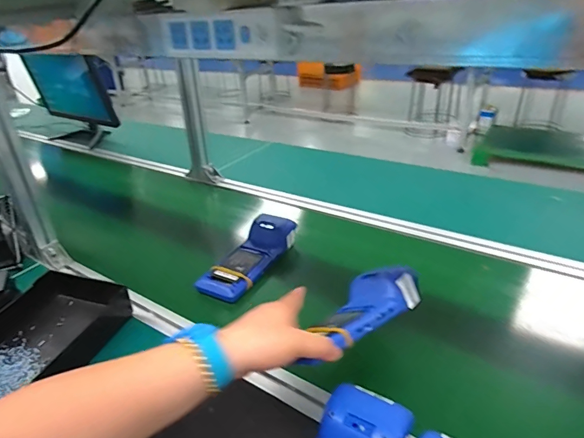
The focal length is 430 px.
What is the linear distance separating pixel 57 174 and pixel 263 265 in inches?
42.66

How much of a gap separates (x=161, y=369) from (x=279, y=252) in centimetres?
42.8

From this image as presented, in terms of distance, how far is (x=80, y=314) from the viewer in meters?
0.655

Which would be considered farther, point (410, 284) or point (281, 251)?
point (281, 251)

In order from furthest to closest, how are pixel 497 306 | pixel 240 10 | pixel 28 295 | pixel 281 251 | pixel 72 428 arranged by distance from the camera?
1. pixel 281 251
2. pixel 497 306
3. pixel 28 295
4. pixel 240 10
5. pixel 72 428

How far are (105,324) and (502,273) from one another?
2.062ft

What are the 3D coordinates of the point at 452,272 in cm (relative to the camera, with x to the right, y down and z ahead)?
(27.0, 9.2, 75.5)

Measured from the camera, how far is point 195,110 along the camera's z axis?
1043 millimetres

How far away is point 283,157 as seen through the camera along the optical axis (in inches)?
50.32

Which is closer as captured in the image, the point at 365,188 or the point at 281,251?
the point at 281,251

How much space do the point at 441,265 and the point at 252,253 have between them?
1.082ft

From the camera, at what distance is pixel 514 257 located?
71.8cm

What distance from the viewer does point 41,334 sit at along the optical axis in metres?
0.618

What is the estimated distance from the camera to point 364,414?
16.57 inches

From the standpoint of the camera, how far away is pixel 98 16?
68.4 cm

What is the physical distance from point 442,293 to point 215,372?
1.587ft

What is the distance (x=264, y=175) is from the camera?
122.5 cm

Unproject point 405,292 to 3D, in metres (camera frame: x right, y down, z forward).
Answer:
(0.142, 0.094, 0.556)

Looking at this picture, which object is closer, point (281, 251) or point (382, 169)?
point (281, 251)

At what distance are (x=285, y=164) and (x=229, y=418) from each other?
34.26 inches

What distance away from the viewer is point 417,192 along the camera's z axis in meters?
1.110

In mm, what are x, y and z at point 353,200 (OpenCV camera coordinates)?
(164, -50, 1193)

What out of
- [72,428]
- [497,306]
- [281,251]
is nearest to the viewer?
[72,428]
